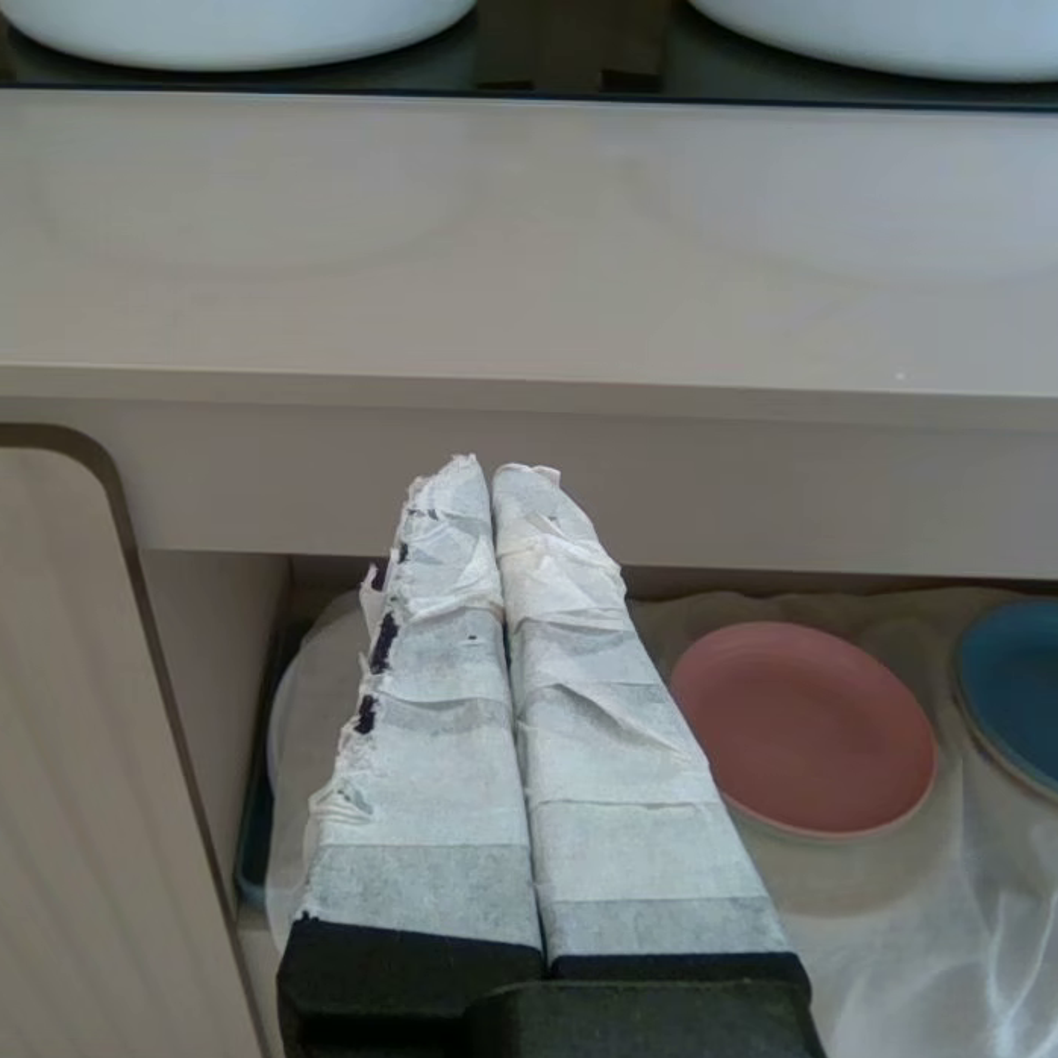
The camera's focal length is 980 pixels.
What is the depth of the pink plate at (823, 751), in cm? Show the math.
Physical size ≈ 18.8 cm
Endpoints: (758, 621), (864, 833)
Apparent size = √((864 − 758)² + (833 − 621)²) = 237 px
Distance = focal length × physical size / apparent size = 980 × 18.8 / 237 = 77.7 cm
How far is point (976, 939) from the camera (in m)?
0.669
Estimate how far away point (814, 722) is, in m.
0.766
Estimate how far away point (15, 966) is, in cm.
73.9
